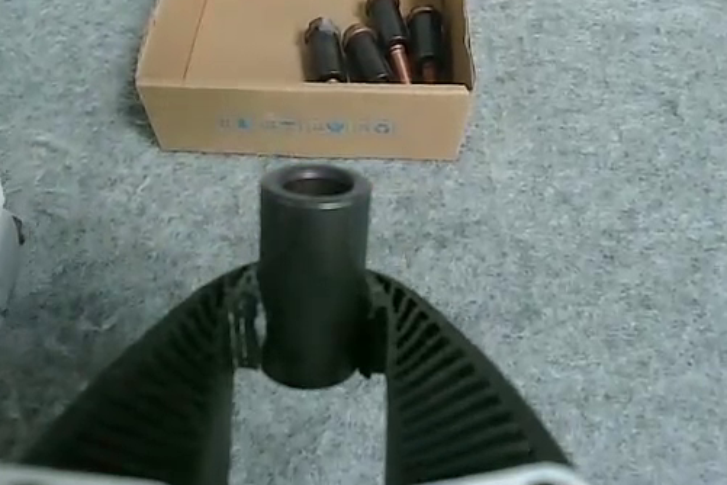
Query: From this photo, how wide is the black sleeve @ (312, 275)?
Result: 18 mm
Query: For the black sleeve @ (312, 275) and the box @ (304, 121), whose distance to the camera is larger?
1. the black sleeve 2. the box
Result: 2
